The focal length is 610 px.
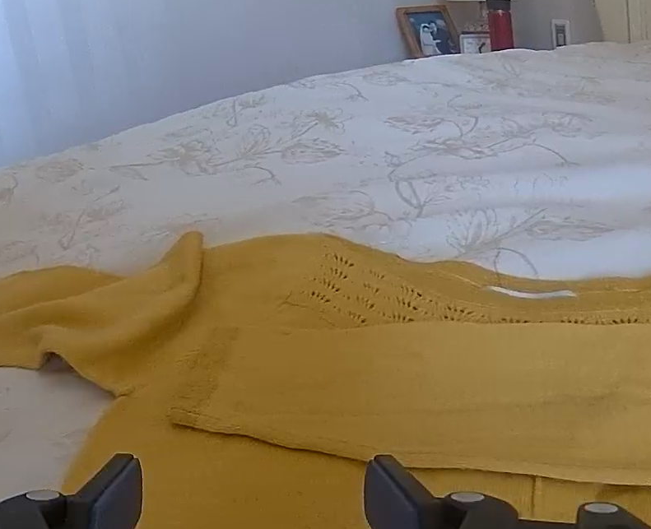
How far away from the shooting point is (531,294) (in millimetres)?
350

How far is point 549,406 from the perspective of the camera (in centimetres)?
26.4

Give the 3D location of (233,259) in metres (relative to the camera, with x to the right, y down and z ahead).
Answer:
(-0.061, -0.004, 0.408)

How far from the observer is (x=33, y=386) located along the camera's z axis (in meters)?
0.32

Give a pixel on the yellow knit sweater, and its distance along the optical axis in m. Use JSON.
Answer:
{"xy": [411, 380], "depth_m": 0.292}

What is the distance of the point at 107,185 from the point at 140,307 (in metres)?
0.28

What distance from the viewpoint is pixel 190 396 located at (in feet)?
0.97

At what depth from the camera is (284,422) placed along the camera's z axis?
275mm

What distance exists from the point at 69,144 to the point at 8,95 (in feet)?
0.63

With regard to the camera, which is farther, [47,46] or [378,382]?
[47,46]

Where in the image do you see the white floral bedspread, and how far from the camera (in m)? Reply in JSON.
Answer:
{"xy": [491, 140], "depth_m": 0.589}

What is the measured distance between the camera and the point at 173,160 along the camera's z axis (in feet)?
2.10

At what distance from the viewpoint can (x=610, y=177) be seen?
471 millimetres

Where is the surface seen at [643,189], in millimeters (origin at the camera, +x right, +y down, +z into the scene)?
(255, -65, 445)

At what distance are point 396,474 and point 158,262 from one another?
1.116 feet

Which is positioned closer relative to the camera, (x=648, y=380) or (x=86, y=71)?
(x=648, y=380)

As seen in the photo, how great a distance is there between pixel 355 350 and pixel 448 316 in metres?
0.06

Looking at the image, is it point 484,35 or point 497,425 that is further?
point 484,35

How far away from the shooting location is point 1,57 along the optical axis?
1209 mm
